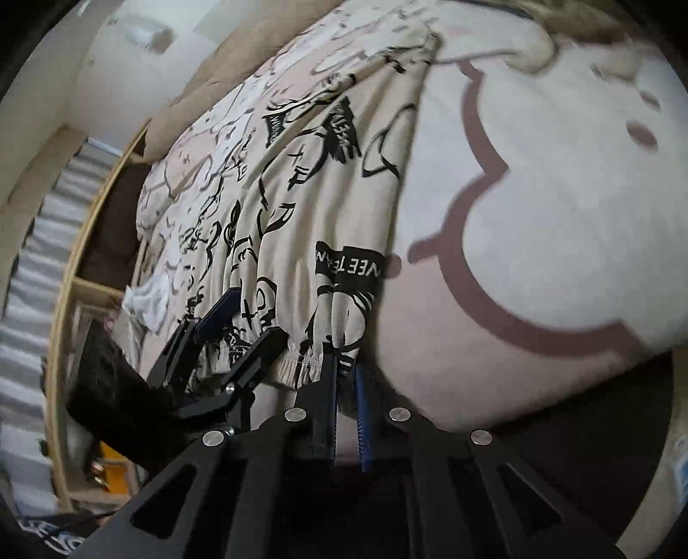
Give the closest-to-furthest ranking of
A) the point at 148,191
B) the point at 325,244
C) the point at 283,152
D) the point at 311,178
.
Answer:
the point at 325,244
the point at 311,178
the point at 283,152
the point at 148,191

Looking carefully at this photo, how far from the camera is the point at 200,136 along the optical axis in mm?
589

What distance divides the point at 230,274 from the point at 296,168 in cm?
9.3

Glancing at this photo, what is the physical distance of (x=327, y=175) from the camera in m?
0.143

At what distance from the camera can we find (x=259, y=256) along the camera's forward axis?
163mm

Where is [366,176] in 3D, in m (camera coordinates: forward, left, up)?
(0.126, -0.010, 0.060)

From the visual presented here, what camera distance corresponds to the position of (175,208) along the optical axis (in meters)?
0.554

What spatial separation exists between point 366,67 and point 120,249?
99.7cm

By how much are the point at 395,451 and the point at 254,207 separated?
192mm

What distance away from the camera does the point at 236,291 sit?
175 millimetres

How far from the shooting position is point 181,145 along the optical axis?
0.618 meters

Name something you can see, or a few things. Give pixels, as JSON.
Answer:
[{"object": "bed sheet", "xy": [558, 215]}, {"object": "wooden shelf", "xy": [86, 301]}]

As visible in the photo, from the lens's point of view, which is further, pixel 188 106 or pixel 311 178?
pixel 188 106

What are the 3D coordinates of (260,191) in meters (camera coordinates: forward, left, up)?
(0.196, 0.069, 0.084)

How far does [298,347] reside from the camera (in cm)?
12.6

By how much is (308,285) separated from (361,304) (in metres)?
0.032

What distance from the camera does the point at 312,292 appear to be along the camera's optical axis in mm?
126

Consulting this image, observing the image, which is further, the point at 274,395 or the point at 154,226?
the point at 154,226
